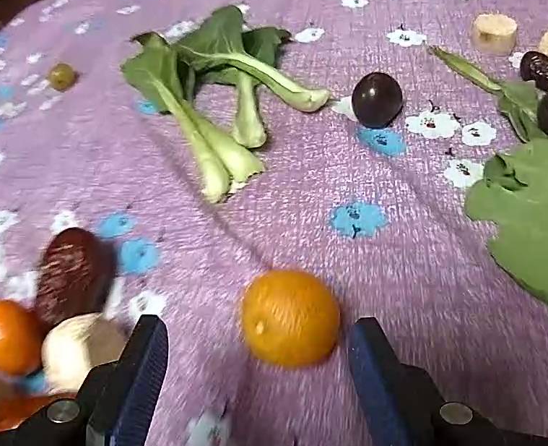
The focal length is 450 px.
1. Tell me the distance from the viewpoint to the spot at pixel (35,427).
6.8 centimeters
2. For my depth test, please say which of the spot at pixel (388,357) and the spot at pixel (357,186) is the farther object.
The spot at pixel (357,186)
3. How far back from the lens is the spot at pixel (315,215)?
18.9 centimeters
